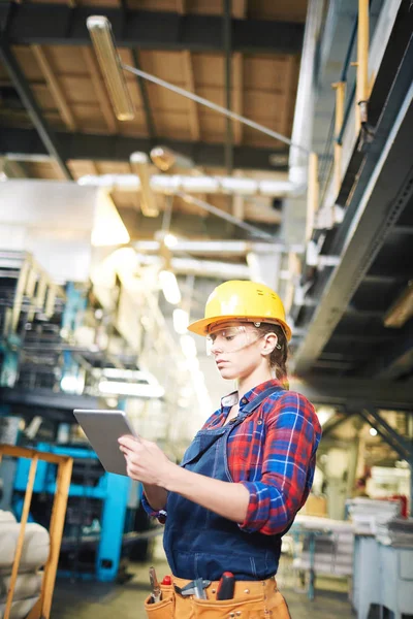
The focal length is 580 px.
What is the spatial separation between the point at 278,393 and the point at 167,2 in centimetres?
891

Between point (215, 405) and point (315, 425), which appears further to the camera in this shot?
point (215, 405)

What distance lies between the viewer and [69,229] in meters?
7.63

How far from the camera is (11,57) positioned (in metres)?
9.84

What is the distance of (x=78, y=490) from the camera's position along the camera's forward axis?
7.84 metres

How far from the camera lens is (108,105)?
1193 cm

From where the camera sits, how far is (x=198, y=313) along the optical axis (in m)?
19.2

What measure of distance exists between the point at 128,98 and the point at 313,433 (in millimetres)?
5506

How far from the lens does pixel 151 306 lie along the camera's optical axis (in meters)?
10.4

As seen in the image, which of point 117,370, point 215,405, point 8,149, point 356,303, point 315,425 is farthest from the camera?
point 215,405

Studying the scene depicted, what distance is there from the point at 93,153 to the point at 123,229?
4.95 meters

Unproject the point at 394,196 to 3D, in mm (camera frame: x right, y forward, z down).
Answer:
(1121, 3428, -673)

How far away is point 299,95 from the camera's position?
320 inches

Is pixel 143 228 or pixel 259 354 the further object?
pixel 143 228

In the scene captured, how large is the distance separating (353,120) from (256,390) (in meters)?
3.65

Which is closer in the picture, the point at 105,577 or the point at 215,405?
the point at 105,577

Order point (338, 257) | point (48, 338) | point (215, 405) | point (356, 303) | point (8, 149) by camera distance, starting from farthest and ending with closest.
point (215, 405)
point (8, 149)
point (48, 338)
point (356, 303)
point (338, 257)

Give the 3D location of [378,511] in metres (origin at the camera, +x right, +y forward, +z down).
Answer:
(2.33, 7.82, 2.74)

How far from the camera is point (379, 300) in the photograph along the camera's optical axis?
5.95 metres

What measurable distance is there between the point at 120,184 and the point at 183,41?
372 cm

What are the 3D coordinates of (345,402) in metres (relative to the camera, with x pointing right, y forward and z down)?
(2.01, 8.34, 1.35)

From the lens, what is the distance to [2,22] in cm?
905

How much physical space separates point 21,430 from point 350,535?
18.0 ft
